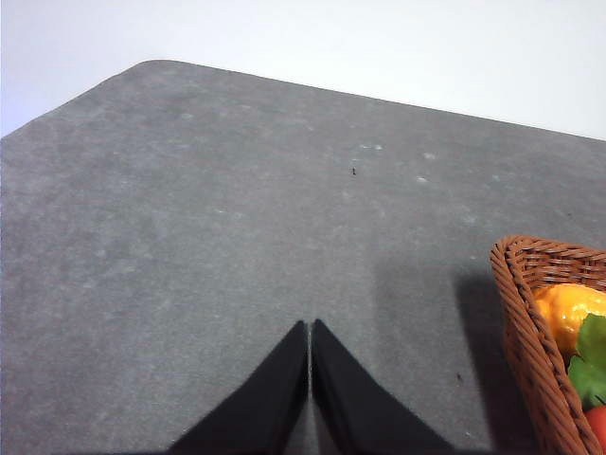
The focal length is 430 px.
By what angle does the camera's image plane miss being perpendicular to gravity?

around 56°

